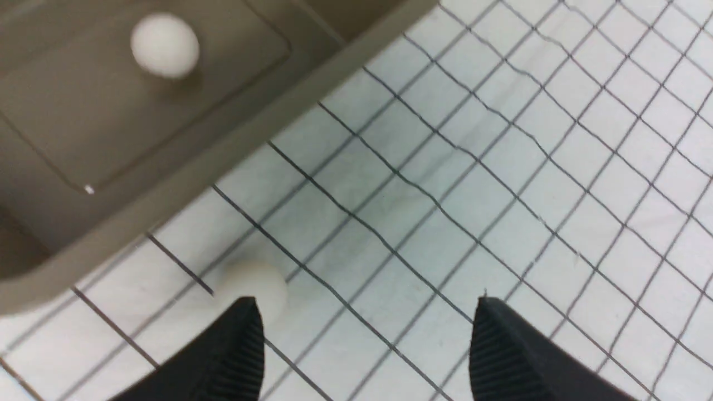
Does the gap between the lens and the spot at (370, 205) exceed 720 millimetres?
no
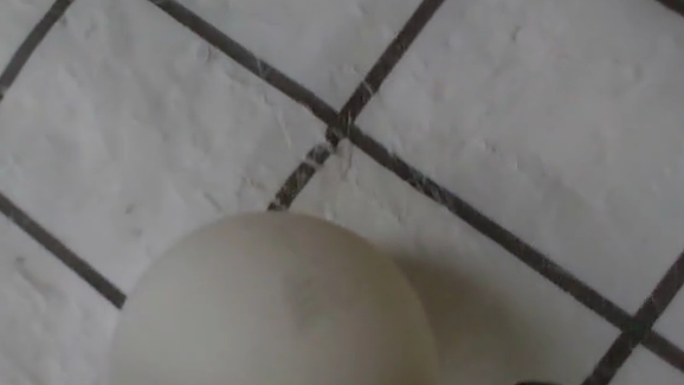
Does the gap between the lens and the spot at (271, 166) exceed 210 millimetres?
no
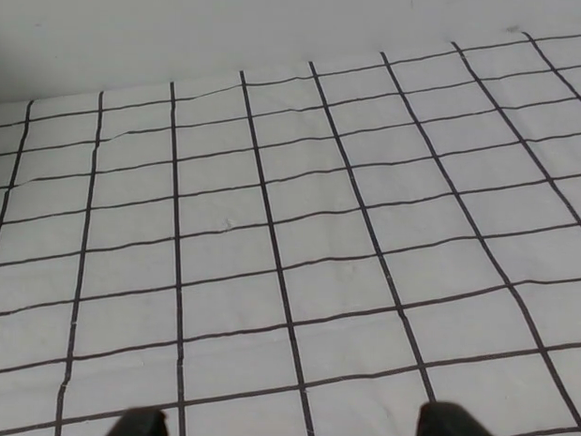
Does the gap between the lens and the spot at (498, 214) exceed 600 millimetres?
no
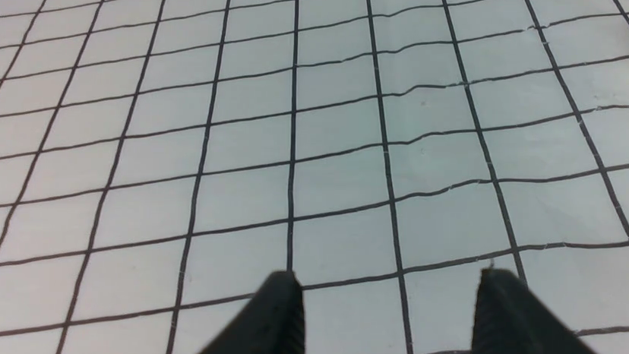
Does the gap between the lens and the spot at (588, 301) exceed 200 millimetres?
yes
